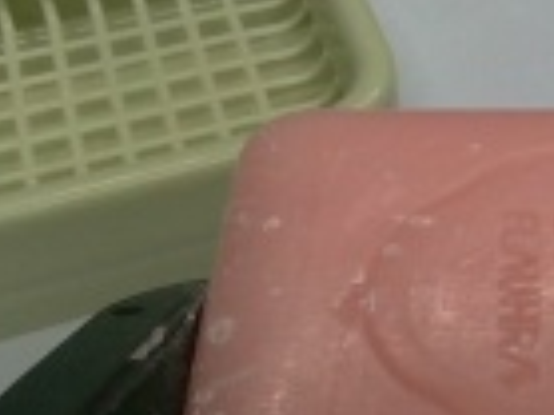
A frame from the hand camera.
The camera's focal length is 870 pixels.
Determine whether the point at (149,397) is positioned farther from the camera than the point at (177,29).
No.
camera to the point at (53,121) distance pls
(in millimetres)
Roughly 205 millimetres.
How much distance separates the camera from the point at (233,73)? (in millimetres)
Roughly 206 millimetres.
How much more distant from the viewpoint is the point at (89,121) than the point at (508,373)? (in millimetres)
Roughly 132 millimetres.
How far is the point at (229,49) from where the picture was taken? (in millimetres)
Roughly 213 millimetres.
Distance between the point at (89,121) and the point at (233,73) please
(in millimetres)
Roughly 32 millimetres.
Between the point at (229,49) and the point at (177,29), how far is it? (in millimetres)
Roughly 13 millimetres.
